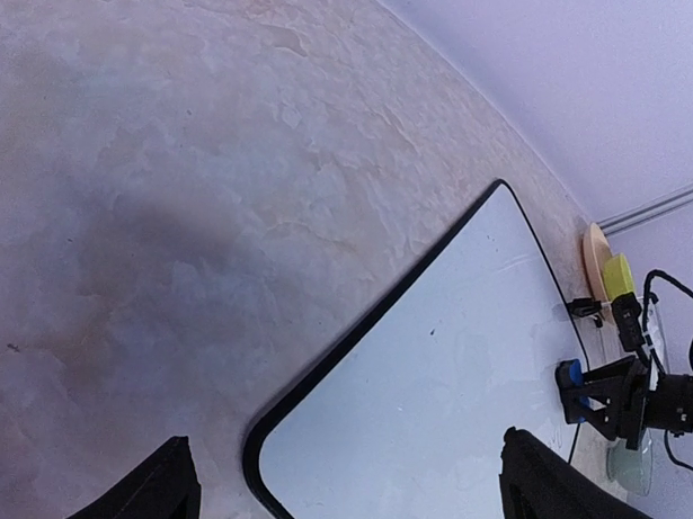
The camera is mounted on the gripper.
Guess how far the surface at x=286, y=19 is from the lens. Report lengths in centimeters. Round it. 28 cm.
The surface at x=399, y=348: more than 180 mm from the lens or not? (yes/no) Yes.
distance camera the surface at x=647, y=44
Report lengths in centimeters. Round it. 41 cm.
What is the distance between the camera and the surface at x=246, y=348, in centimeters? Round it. 17 cm.
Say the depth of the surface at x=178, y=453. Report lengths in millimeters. 85 mm.
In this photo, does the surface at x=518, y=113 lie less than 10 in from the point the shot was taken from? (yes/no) No.
